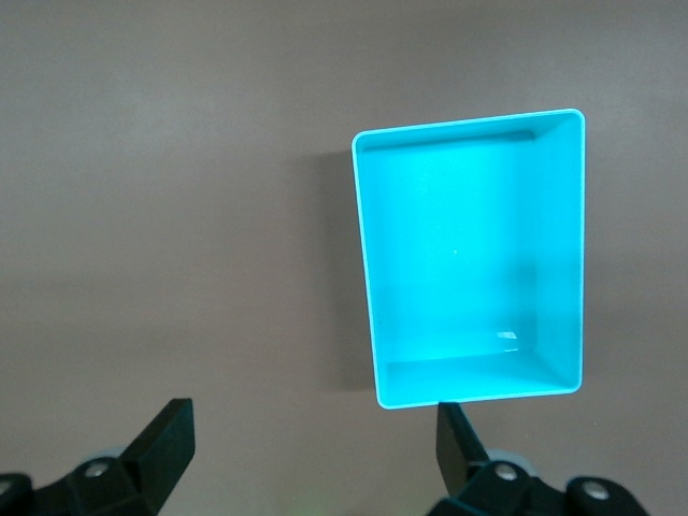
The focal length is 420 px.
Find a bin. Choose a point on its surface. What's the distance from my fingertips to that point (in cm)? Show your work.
Where the fingertips would meet: pixel (319, 411), depth ~ 16.4 cm
Bin: pixel (473, 259), depth ~ 55.6 cm
Forward = object depth - fingertip depth = 55.6 - 16.4 = 39.2 cm
Right of the fingertips ~ 18.0 cm
Down from the fingertips ~ -6.0 cm
Total distance = sqrt(forward**2 + right**2 + down**2) = sqrt(39.2**2 + 18.0**2 + (-6.0)**2) = 43.6 cm
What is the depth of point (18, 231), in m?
0.566
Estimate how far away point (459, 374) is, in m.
0.542
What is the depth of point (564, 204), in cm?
47.5
